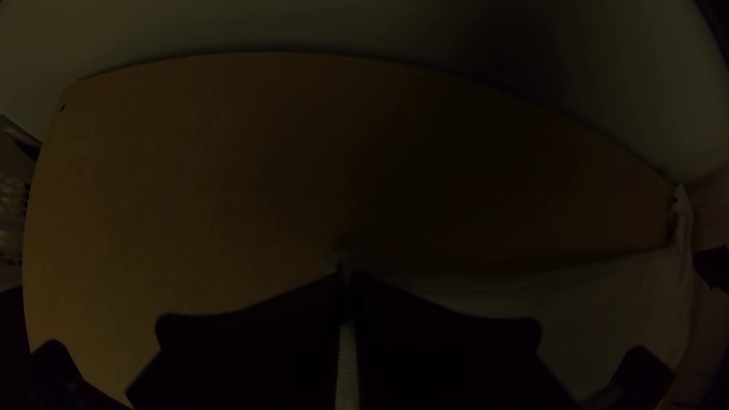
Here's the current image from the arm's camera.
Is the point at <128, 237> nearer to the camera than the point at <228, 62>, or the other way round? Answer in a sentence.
The point at <128, 237> is closer to the camera.
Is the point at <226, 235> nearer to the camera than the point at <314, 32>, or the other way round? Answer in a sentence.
The point at <226, 235> is closer to the camera.
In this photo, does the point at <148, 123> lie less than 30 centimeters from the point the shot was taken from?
Yep.
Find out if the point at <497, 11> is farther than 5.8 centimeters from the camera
Yep.
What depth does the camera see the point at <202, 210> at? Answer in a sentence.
I'd estimate 11.8 centimeters.
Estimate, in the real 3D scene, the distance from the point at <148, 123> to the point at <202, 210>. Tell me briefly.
~7.6 centimeters
